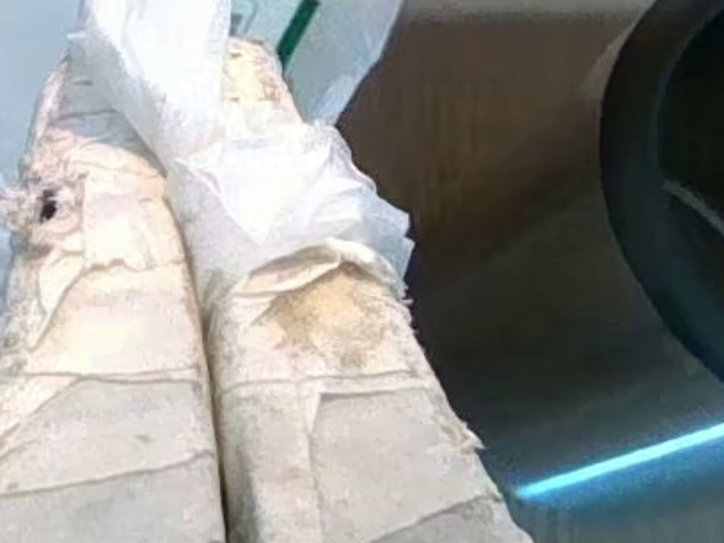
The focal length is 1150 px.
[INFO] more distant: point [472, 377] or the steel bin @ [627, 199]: Point [472, 377].
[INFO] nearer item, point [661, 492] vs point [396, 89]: Point [661, 492].
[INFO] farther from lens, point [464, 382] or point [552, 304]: Point [464, 382].
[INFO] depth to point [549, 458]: 26.7 inches.
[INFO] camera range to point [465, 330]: 26.2 inches.
